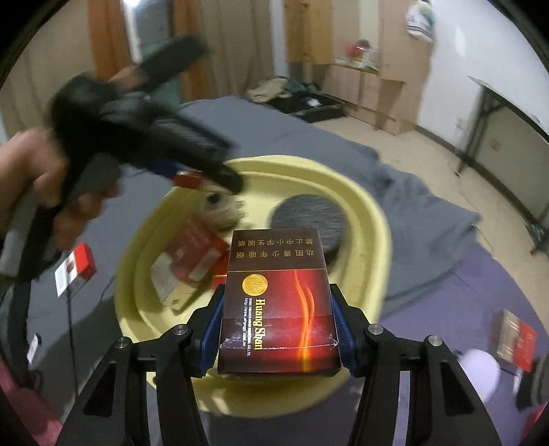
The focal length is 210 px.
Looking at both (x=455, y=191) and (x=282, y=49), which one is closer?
(x=455, y=191)

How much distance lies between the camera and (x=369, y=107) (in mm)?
1327

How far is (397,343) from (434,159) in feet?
5.214

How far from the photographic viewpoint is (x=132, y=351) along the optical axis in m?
0.056

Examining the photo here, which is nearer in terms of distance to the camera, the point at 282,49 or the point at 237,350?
the point at 237,350

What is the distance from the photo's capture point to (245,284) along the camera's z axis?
0.101m

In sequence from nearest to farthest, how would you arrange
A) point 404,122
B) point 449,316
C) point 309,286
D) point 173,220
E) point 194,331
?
point 194,331
point 309,286
point 449,316
point 173,220
point 404,122

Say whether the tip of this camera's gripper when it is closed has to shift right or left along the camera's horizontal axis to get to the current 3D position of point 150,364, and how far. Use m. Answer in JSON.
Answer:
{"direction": "left", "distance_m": 0.045}

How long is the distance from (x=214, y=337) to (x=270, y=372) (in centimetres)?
2.7

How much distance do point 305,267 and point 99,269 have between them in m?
0.357

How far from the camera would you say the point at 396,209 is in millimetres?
245

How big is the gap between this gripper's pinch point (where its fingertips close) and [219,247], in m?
0.094

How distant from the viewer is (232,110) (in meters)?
0.510

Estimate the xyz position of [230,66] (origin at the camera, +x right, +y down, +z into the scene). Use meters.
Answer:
(-0.358, -1.376, 1.363)

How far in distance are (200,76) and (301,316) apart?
1.861 metres

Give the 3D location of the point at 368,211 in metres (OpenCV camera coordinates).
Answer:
(0.089, -0.020, 0.187)

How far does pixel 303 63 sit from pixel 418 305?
2182mm

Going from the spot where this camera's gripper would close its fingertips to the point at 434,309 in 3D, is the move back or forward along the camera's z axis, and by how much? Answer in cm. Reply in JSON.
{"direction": "forward", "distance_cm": 3.7}

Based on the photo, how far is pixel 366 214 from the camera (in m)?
0.189

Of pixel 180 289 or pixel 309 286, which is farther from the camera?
pixel 180 289

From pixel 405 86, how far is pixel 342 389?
169.1 centimetres

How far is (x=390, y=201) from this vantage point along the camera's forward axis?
9.96 inches

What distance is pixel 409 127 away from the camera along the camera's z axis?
1.337 m

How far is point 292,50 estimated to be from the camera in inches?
52.13

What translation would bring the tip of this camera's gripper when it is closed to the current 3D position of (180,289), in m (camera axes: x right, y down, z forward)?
(-0.092, 0.019, 0.062)

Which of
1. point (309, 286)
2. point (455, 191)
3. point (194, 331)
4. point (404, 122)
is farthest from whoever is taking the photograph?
point (404, 122)

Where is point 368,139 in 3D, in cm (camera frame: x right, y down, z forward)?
(64.6, -63.7, 126.3)
